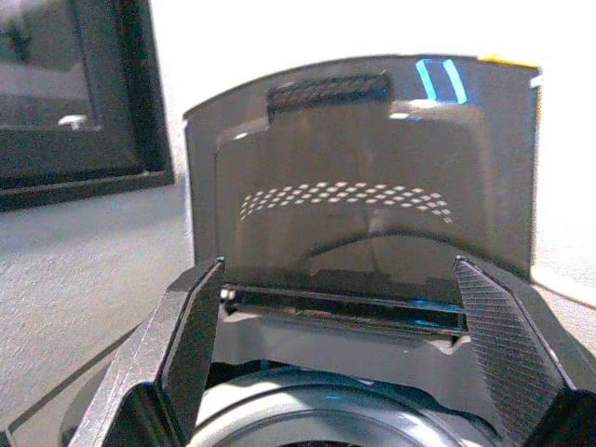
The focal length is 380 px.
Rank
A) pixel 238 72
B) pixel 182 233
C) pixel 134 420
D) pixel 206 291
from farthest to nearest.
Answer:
pixel 182 233 → pixel 238 72 → pixel 206 291 → pixel 134 420

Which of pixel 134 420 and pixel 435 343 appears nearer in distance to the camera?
pixel 134 420

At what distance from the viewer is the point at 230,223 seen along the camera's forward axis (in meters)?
0.511

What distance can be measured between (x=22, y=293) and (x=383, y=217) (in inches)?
18.07

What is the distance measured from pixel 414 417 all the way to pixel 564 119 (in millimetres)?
415

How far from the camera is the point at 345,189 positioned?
17.59 inches

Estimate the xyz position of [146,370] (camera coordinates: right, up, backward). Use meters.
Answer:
(-0.028, -0.028, -0.069)

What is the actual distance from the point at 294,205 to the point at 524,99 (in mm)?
268

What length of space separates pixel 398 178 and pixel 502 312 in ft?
1.135

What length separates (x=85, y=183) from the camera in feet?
1.784

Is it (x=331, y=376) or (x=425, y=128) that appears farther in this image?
(x=331, y=376)

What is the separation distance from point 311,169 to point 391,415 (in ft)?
1.040

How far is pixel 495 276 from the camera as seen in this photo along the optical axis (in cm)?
9.4

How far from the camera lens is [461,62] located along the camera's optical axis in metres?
0.380

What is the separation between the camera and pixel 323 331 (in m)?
0.462

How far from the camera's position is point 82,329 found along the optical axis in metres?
0.550

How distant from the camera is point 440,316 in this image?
1.355 ft

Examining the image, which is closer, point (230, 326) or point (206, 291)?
point (206, 291)

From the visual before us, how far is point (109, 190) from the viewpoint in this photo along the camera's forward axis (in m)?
0.578

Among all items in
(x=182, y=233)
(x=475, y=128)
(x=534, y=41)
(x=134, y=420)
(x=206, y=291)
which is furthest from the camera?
(x=182, y=233)

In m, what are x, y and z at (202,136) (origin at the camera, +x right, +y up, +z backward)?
(-0.128, 0.109, -0.506)

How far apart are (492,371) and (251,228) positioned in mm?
427

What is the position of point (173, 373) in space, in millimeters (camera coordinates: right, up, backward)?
(-24, -30, -72)
